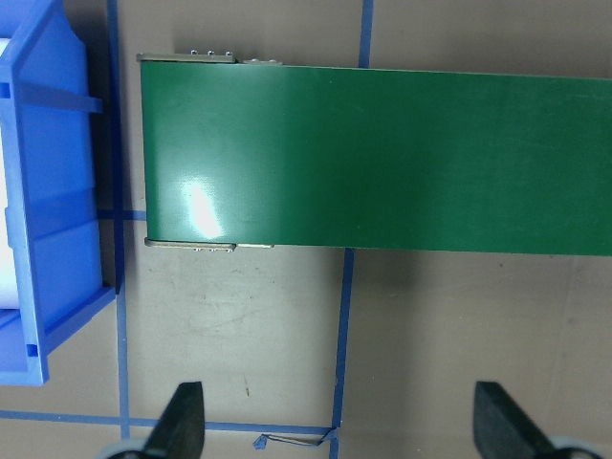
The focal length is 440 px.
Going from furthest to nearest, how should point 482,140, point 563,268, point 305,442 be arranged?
point 305,442, point 563,268, point 482,140

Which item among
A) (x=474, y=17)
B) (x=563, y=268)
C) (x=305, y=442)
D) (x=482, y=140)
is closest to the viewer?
(x=482, y=140)

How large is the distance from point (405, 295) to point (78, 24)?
16.49 inches

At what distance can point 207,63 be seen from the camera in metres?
0.360

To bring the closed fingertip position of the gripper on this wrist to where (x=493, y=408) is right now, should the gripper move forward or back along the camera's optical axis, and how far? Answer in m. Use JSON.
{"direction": "back", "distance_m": 0.031}

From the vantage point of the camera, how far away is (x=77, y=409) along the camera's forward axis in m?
0.500

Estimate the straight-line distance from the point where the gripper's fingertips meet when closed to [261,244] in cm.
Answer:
23.9

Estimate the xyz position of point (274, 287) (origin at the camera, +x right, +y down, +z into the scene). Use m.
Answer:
(-0.036, 0.060, 0.471)

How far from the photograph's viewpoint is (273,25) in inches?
16.45

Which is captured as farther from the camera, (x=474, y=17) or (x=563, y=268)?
(x=563, y=268)

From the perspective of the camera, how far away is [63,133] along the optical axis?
378 mm

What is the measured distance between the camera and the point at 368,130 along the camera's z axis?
37.0 cm

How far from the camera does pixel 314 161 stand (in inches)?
14.78

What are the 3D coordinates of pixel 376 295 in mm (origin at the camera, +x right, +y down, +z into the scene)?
(72, 69, 473)

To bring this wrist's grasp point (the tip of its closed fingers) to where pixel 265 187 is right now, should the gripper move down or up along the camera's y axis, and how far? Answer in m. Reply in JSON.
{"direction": "up", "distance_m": 0.095}

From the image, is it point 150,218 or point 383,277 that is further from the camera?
point 383,277

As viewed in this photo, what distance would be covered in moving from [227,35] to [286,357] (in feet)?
1.098

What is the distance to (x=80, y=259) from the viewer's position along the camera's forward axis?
1.371 ft

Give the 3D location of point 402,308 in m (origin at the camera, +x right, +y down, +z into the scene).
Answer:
(0.100, 0.083, 0.476)

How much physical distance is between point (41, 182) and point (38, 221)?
0.031m

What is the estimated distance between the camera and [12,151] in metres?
0.306

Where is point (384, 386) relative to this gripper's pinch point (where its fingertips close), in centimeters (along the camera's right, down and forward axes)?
(7.3, 11.6, 33.4)

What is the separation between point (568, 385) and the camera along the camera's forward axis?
495 mm

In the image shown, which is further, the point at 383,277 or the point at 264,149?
the point at 383,277

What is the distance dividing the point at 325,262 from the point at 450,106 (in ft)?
0.642

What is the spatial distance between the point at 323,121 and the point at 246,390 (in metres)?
0.308

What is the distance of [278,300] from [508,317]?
248 millimetres
